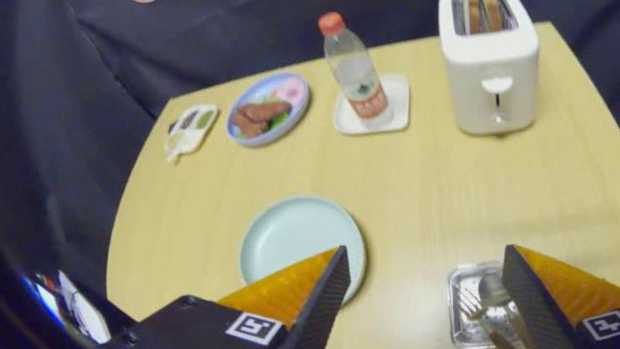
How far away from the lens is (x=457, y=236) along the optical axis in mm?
352

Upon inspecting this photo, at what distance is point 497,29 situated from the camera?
0.975 feet

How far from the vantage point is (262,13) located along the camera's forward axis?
72.5cm

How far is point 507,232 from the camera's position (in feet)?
1.042

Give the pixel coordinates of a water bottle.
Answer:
[357,73]

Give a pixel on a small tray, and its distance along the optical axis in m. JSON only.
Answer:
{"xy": [190, 131], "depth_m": 0.758}

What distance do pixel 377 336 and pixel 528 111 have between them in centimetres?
40.3

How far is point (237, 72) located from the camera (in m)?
0.921

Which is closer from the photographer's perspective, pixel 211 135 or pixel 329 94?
pixel 329 94

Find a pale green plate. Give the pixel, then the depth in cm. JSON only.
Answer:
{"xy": [289, 231], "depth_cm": 48.1}

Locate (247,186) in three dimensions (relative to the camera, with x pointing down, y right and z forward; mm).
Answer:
(29, -122, 588)

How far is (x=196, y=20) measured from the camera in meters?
0.775

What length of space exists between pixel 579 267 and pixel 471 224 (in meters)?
0.154

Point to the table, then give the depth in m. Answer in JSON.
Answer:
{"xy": [419, 181], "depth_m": 0.422}

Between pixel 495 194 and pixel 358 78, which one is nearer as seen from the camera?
pixel 495 194

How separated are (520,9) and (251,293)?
17.57 inches

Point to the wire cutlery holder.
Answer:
(473,307)

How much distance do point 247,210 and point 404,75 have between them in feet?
1.366

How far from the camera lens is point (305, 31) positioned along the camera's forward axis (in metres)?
0.747

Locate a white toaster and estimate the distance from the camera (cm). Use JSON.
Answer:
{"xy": [488, 61], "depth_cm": 27.8}

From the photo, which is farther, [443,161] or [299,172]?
[299,172]

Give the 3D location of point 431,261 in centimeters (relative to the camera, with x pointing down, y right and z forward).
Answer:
(13.0, 13.9, 35.4)

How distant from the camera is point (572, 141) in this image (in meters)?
0.317
